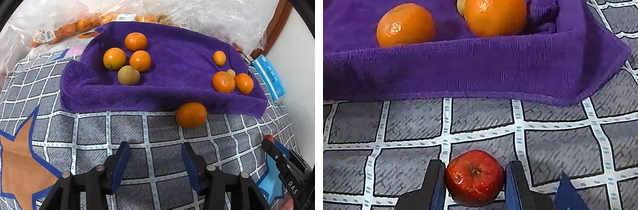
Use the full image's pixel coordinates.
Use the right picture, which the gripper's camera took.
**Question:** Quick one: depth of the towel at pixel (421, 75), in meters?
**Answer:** 0.175

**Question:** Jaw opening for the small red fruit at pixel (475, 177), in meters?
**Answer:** 0.023

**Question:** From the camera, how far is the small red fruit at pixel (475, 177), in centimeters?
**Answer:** 10.8

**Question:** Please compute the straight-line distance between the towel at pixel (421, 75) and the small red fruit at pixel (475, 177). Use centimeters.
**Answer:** 8.6

